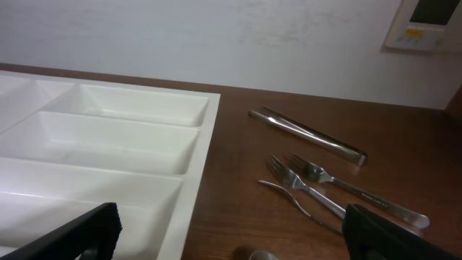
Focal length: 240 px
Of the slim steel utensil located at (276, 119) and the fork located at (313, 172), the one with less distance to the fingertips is the fork.
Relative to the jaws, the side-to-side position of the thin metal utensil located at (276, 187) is 6.5 centimetres right.
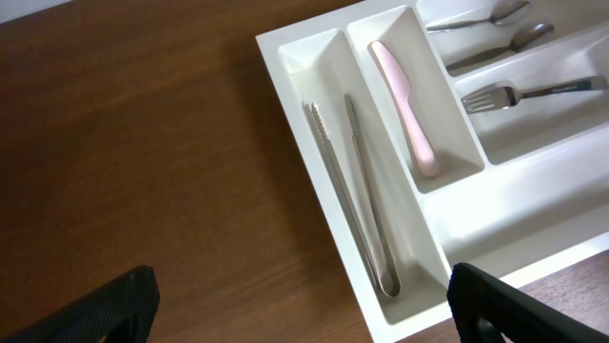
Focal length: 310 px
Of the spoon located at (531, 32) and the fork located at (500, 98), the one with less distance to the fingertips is the fork.
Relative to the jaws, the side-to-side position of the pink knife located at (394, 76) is 10.7 centimetres right.
